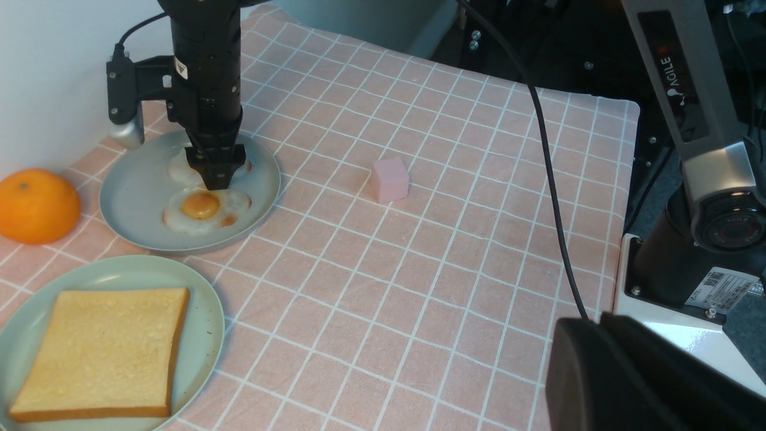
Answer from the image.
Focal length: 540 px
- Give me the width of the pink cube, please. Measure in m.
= 0.044
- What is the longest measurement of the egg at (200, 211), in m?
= 0.085
